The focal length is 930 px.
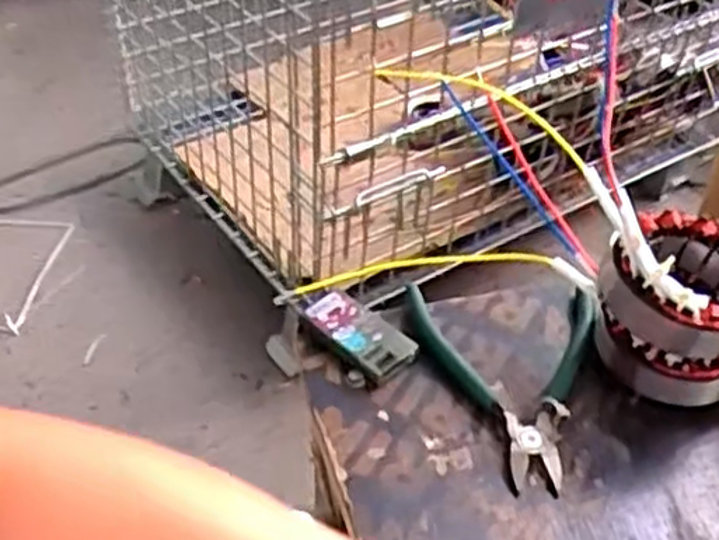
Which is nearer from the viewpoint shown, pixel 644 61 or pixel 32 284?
pixel 644 61

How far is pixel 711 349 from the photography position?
1.562 feet

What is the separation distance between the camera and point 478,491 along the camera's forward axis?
0.478m

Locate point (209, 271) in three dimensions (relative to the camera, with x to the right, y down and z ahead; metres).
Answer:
(-0.222, 0.002, 1.378)

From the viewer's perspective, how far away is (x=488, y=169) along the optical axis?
1.238 meters

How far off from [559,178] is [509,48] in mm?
270

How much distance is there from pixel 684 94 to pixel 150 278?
84.3 centimetres

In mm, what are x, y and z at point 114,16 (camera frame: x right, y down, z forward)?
(-384, -397, 1459)

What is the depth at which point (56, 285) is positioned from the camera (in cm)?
141.8

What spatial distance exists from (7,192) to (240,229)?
1.766ft

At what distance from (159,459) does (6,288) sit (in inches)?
46.31

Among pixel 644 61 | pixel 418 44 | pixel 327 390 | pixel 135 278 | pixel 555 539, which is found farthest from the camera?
pixel 135 278

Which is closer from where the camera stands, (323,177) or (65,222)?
(323,177)

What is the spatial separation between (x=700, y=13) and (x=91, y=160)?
42.75 inches

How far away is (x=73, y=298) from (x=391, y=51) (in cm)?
68.6

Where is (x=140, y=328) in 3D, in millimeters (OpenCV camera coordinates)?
(-321, 86, 1365)

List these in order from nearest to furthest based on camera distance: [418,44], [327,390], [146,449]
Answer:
[146,449] → [327,390] → [418,44]

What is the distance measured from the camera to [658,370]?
50.2cm

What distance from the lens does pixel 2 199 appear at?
1.575 metres

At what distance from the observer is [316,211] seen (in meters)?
1.107

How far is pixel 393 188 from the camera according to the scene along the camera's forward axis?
1.087 meters

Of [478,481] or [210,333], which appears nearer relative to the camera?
[478,481]

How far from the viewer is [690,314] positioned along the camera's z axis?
46.5cm
